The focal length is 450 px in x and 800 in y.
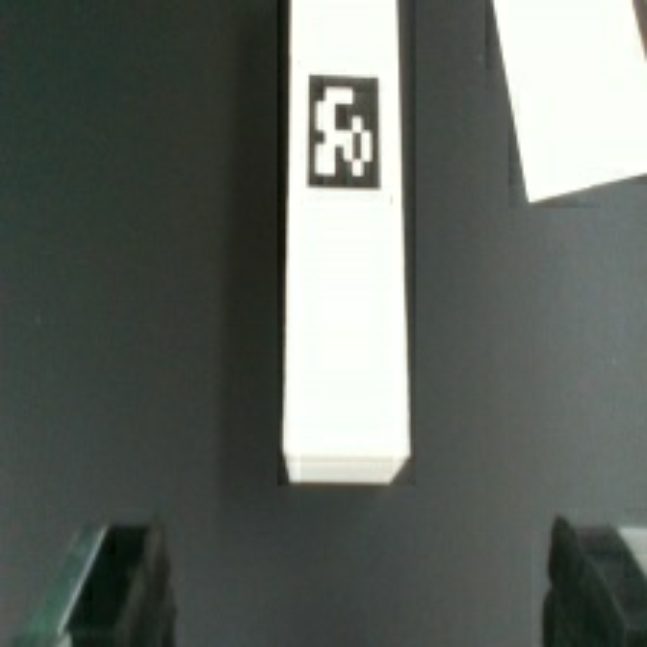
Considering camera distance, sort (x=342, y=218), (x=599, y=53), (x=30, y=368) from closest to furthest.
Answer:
(x=342, y=218)
(x=30, y=368)
(x=599, y=53)

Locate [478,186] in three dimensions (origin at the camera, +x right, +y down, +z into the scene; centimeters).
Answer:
(5.2, -2.6, 15.8)

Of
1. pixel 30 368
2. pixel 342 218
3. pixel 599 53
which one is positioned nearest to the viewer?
pixel 342 218

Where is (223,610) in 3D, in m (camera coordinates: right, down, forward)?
(-0.030, 0.048, 0.132)

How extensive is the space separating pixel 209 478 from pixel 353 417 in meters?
0.052

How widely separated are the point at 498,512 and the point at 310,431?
0.065 meters

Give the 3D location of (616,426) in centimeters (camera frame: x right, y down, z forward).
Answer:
(9.1, 1.9, 14.4)

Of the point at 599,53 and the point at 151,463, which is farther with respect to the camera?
the point at 599,53

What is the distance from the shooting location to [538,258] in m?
0.154

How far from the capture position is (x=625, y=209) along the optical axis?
0.158 meters

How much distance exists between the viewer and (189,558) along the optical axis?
13.5 centimetres

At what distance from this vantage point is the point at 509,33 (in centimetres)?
16.9

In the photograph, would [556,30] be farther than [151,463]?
Yes

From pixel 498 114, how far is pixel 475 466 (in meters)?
0.072

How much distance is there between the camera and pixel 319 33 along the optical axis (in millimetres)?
132

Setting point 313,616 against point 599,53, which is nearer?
point 313,616

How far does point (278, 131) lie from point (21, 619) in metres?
0.115

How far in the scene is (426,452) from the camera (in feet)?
0.464

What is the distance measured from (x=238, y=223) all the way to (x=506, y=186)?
9.3 centimetres

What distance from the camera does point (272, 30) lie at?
168mm

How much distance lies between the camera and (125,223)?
0.503 feet

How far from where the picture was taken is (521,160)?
0.160m

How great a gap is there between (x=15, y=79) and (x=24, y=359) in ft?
0.198
